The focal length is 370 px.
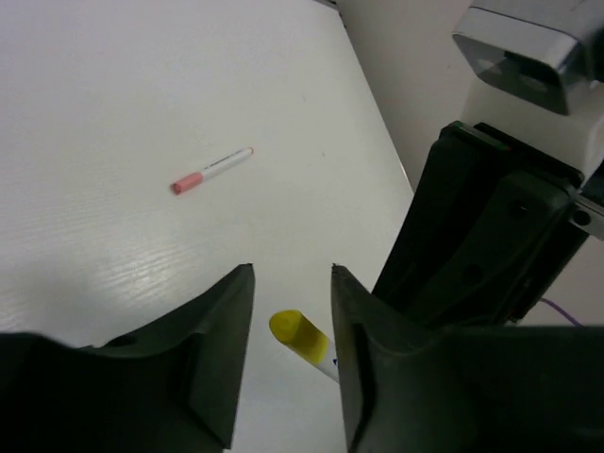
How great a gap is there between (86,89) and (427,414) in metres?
0.374

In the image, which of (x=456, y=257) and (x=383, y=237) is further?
(x=383, y=237)

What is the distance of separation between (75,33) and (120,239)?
0.193 m

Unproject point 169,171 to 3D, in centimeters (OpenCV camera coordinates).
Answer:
(-13.2, -5.4, 35.9)

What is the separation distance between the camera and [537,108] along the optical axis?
0.459ft

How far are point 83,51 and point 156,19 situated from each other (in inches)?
4.28

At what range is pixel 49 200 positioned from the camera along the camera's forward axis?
0.273 metres

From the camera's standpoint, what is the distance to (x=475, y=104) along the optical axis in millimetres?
162

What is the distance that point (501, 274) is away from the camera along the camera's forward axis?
153 millimetres

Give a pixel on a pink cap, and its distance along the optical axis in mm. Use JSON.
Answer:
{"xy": [189, 182], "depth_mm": 366}

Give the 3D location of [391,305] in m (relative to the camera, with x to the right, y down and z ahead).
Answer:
(0.041, 0.038, 0.179)

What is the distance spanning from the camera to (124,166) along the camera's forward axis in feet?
1.067

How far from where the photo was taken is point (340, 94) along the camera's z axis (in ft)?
2.245

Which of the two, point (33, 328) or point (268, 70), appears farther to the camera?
point (268, 70)

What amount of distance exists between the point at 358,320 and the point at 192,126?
1.186ft

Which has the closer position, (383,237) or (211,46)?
(211,46)

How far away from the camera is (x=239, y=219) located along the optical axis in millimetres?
406

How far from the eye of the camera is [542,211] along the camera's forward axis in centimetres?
13.5
